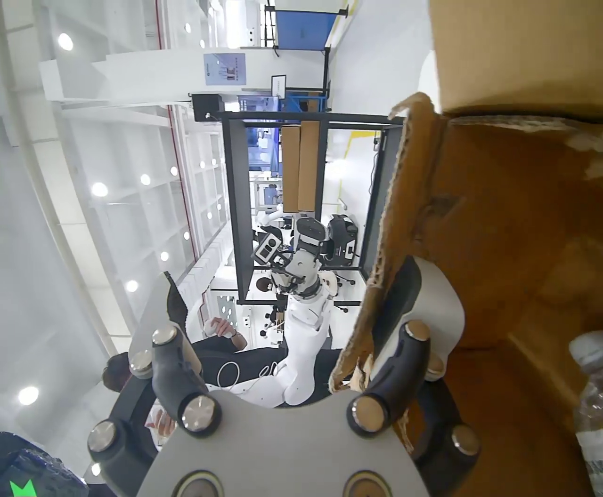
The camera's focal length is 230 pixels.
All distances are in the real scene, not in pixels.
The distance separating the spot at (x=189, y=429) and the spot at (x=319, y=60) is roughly 399.5 centimetres.
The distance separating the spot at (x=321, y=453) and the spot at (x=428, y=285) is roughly 6.1 centimetres.
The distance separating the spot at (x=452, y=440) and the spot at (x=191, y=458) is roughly 6.9 centimetres.
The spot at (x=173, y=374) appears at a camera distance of 6.5 centimetres.
